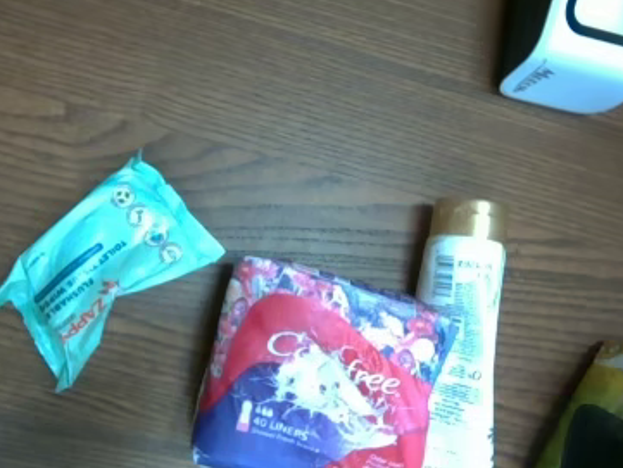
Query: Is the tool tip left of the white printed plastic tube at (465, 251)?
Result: Yes.
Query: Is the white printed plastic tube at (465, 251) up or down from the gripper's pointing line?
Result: Down.
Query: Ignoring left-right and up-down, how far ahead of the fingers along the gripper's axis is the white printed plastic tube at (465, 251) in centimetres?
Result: Roughly 23.2 cm.
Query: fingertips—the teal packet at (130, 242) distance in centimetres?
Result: Roughly 24.9 cm.
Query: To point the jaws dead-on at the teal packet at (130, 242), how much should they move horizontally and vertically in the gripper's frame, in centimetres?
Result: 7.4 cm to the left, then 7.5 cm down.
